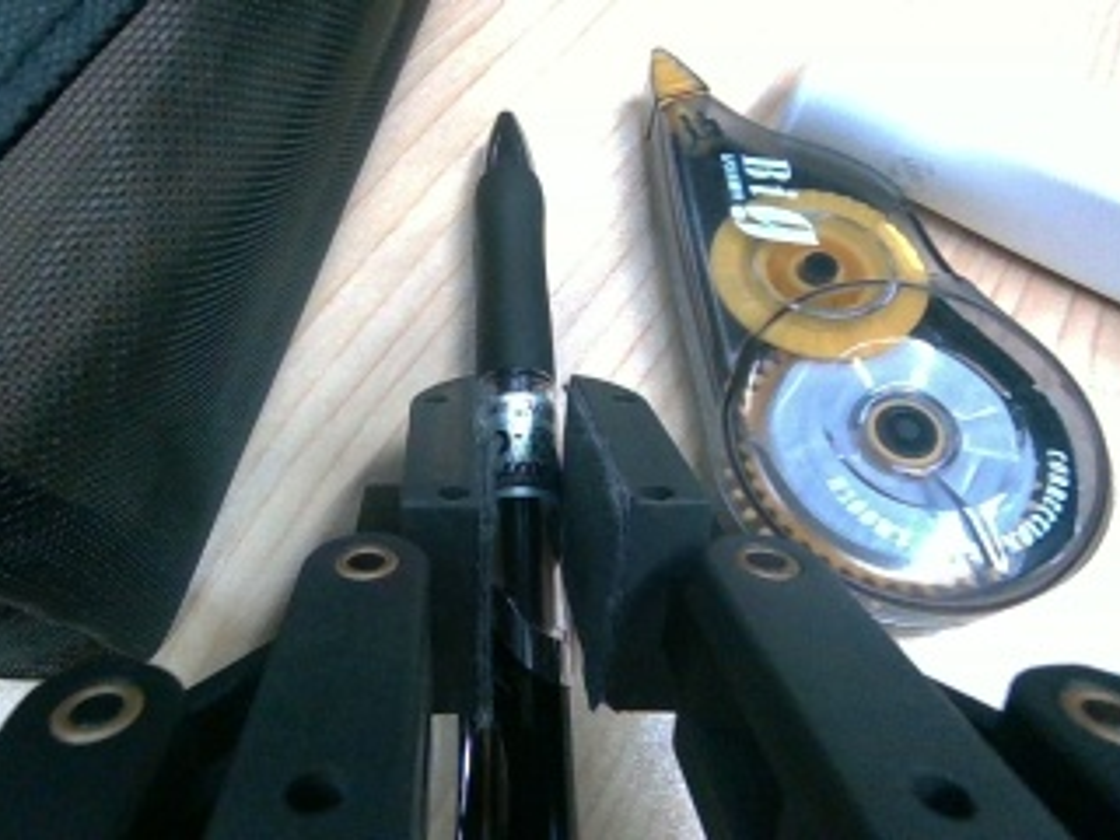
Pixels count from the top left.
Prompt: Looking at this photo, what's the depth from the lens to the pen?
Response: I'd estimate 0.108 m.

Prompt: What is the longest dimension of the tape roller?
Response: around 0.084 m

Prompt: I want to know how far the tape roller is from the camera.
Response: Depth: 0.102 m.

